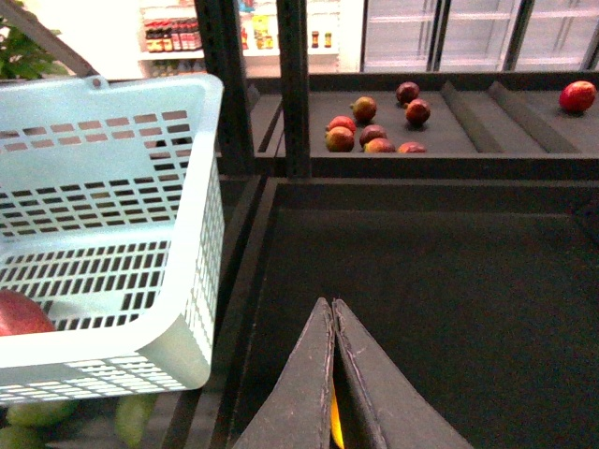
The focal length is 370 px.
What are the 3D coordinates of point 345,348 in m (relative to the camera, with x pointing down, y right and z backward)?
(0.025, 0.010, -0.078)

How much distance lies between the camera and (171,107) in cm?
39.0

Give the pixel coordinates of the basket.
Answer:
[201, 282]

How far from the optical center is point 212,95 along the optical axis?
14.00 inches

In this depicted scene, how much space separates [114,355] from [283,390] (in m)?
0.153

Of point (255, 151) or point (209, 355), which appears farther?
point (255, 151)

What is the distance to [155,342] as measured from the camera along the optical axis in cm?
19.3

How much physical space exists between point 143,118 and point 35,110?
0.362 feet

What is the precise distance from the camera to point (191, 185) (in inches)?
10.41

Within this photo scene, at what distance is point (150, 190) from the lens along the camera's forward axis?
1.537ft

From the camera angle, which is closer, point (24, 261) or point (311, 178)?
point (24, 261)

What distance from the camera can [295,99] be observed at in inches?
29.00

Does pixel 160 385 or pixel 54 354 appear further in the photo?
pixel 160 385

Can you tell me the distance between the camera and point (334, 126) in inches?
39.14

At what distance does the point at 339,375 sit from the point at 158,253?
1.403 feet

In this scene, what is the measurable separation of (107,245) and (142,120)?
0.184 meters

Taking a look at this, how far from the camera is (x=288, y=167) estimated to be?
2.674ft

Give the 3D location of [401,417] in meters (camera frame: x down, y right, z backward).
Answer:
(0.031, 0.017, -0.061)
